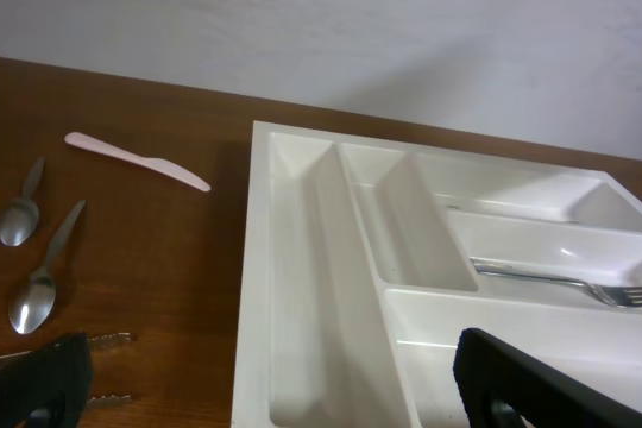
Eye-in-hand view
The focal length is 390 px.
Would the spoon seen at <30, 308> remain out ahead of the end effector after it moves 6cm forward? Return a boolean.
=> True
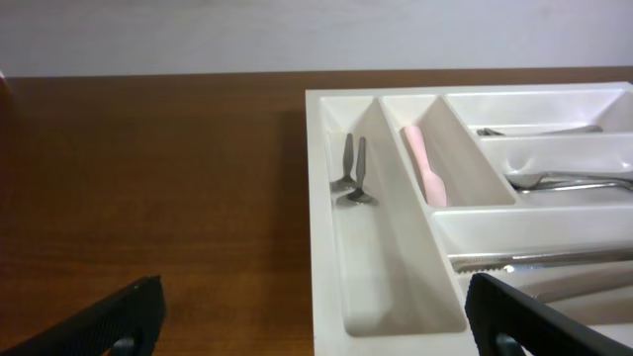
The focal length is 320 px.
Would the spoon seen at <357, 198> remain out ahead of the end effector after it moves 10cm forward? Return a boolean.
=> True
